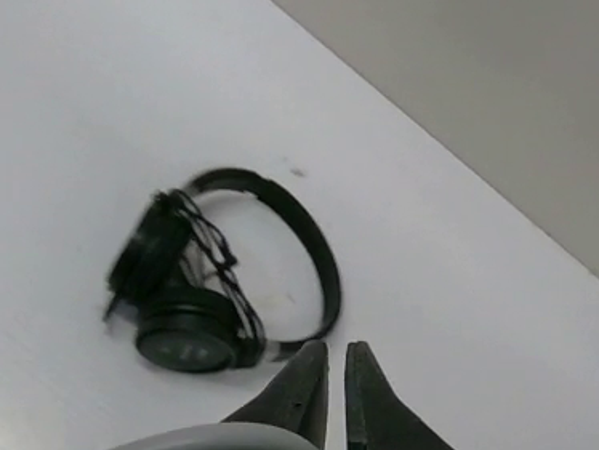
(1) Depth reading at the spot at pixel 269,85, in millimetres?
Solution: roughly 592 mm
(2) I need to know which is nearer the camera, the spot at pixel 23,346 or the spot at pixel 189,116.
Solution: the spot at pixel 23,346
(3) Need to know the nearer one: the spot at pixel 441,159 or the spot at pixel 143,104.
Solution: the spot at pixel 143,104
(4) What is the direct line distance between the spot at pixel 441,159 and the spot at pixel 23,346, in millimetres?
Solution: roughly 404 mm
